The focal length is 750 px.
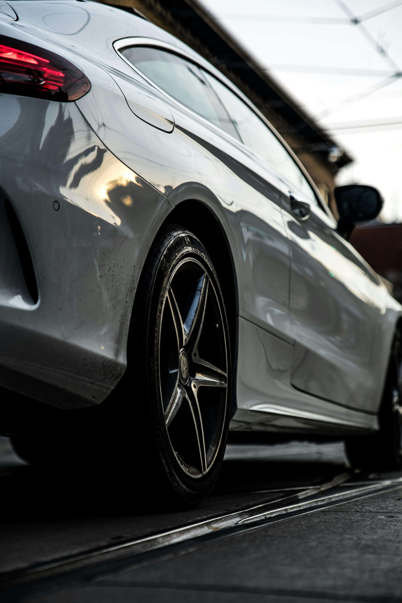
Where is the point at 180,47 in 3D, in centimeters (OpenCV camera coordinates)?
(-9, -105, 309)

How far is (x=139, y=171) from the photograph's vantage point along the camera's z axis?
206cm

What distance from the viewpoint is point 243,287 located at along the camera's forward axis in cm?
263

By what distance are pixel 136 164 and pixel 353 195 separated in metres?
2.67

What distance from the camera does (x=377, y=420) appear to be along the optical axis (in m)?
4.56

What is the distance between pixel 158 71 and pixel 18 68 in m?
0.99

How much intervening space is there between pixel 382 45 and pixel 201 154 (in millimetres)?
11417

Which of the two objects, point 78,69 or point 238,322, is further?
point 238,322

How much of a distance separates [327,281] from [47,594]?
2.40 metres

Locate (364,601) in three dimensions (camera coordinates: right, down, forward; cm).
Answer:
(30, 54, 135)

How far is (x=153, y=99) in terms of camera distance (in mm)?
2339

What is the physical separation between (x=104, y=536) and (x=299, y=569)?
0.54 metres

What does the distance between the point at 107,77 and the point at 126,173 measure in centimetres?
32

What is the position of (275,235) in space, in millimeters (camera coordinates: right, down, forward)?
(294, -259, 2926)

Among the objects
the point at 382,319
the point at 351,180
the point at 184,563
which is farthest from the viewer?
the point at 351,180

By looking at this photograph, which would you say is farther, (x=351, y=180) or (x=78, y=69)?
(x=351, y=180)

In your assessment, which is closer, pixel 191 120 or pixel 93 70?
pixel 93 70

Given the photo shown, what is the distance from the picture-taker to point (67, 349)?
1.84 meters

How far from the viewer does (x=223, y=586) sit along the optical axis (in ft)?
4.69

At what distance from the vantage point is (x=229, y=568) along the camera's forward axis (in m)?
1.58

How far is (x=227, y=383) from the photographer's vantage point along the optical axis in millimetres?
2508

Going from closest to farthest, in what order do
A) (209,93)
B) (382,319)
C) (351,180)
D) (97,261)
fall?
(97,261) < (209,93) < (382,319) < (351,180)

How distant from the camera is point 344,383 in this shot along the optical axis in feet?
12.4
